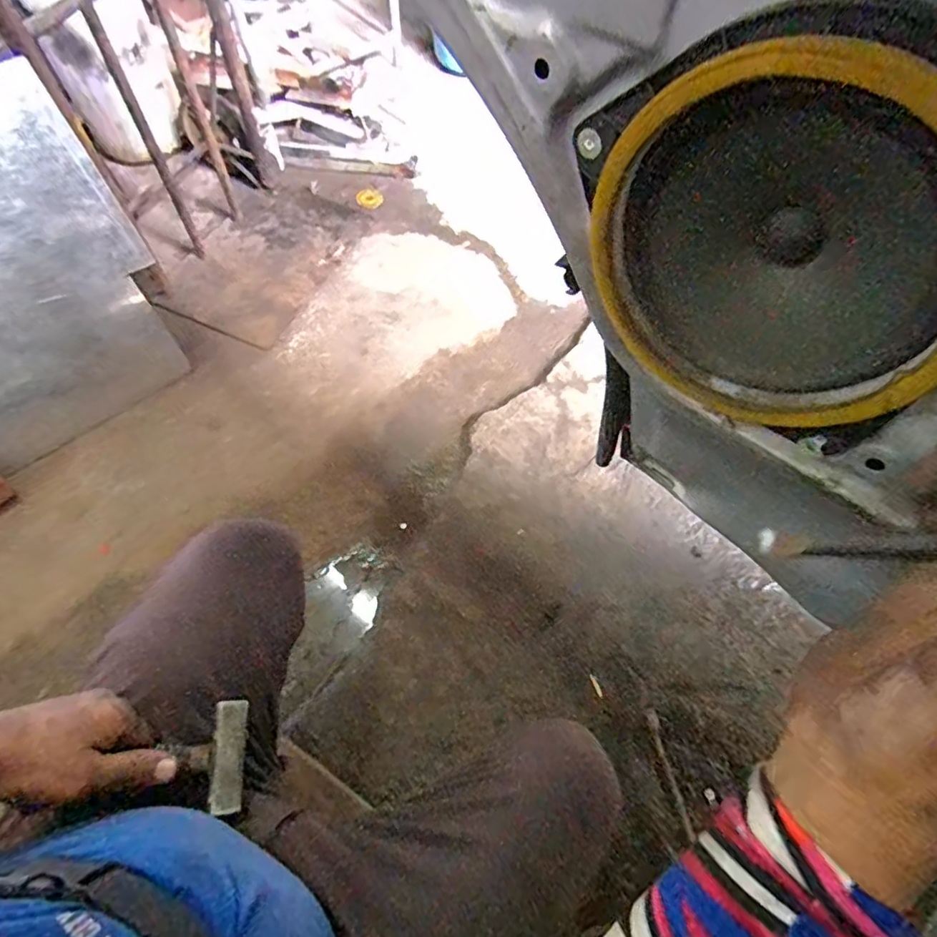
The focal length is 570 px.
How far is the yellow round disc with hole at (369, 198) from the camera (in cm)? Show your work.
Edge pixels: (355, 199), (384, 199)
True size ~ 7.0 cm
Size in the image = 384 - 355 = 29 px
Depth = focal length * true size / size in the image = 570 * 7.0 / 29 = 137.6 cm
